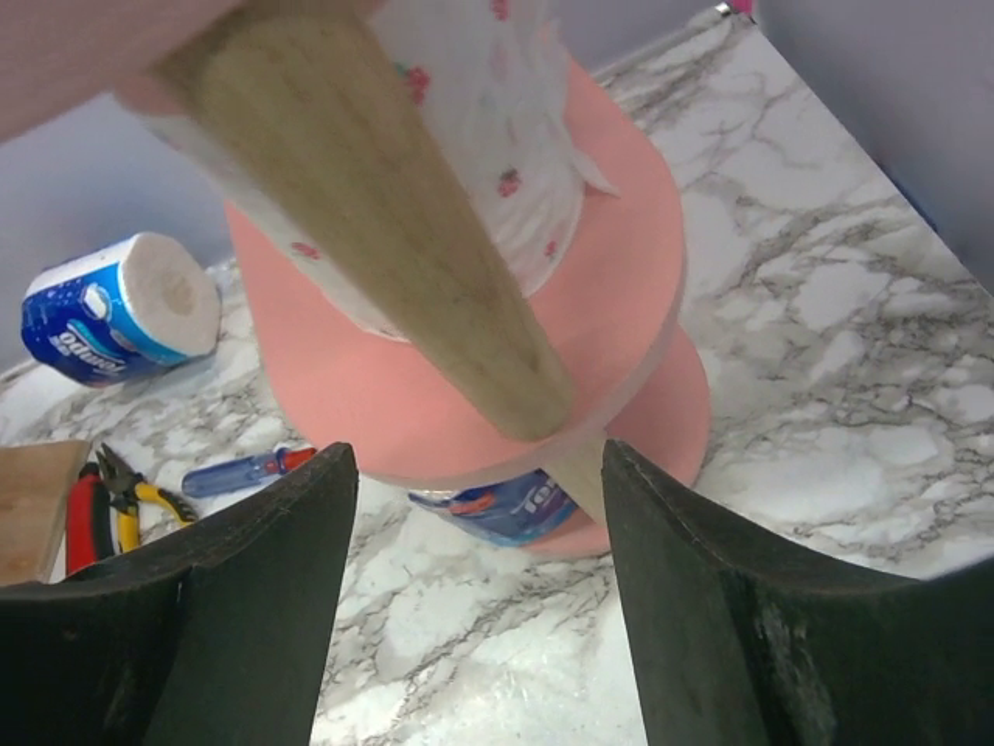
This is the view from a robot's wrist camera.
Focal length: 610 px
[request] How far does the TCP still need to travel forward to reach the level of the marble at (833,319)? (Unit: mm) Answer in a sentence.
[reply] It's 188 mm.
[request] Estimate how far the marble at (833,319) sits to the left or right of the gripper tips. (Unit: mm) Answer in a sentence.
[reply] My estimate is 215 mm to the right.
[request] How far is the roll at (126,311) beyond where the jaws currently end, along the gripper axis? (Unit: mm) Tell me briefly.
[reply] Roughly 260 mm.
